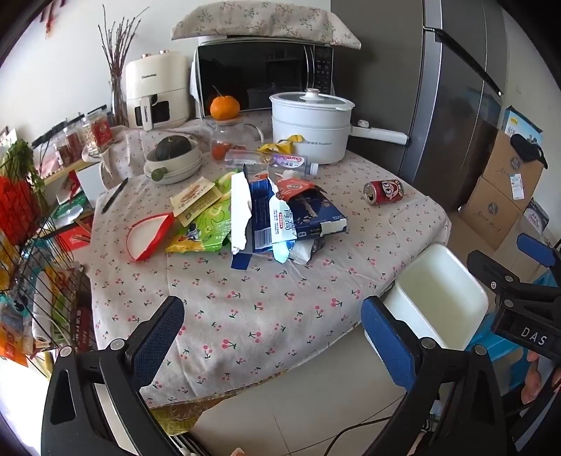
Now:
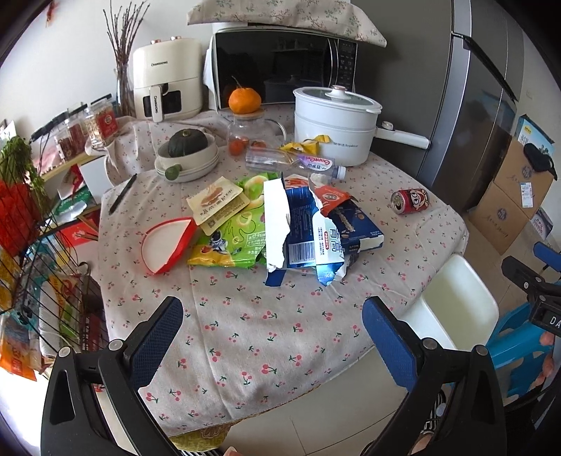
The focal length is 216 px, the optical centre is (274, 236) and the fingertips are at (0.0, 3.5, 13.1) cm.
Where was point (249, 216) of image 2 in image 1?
[219, 207]
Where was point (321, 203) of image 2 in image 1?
[277, 189]
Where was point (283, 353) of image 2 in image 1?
[243, 329]
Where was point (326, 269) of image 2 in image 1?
[281, 247]
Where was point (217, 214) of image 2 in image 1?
[193, 207]
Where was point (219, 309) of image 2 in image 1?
[189, 289]
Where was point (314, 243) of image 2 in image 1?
[271, 224]
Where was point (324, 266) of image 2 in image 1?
[278, 244]
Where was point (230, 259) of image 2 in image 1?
[201, 245]
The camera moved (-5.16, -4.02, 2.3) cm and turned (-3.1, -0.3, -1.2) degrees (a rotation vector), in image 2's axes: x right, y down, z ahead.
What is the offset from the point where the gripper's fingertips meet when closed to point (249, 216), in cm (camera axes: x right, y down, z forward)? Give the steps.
In image 1: (219, 207)
Lens distortion: small
Without the rotation = (219, 207) rotated by (3.1, 0.3, 1.2) degrees = (220, 194)
Disparity in x = 220 - 249 = -29 px
Pixels from centre = 220 - 274 = -54 px
Depth = (focal length * move right - pixels from centre * move ahead) / disparity = (216 * (-5.16) - (-54) * 2.3) / (-29) = (-1114.56 - (-124.2)) / (-29) = -990.36 / (-29) = 34.2 cm
Right of the camera ≈ -4.0 cm
Down from the camera ≈ -3.3 cm
Offset = (right, down, depth) - fingertips = (-4.0, -3.3, 34.2) - (0.0, 3.5, 13.1) = (-4.0, -6.8, 21.1) cm
Between the fingers? no
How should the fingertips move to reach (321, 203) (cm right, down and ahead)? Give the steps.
In image 1: (277, 189)
Lens distortion: small
Without the rotation = (277, 189) rotated by (3.1, 0.3, 1.2) degrees = (279, 177)
Disparity in x = 279 - 321 = -42 px
Pixels from centre = 279 - 274 = 5 px
Depth = (focal length * move right - pixels from centre * move ahead) / disparity = (216 * (-5.16) - 5 * 2.3) / (-42) = (-1114.56 - 11.5) / (-42) = -1126.06 / (-42) = 26.8 cm
Right of the camera ≈ 5.9 cm
Down from the camera ≈ -4.2 cm
Offset = (right, down, depth) - fingertips = (5.9, -4.2, 26.8) - (0.0, 3.5, 13.1) = (5.9, -7.7, 13.7) cm
Between the fingers? no
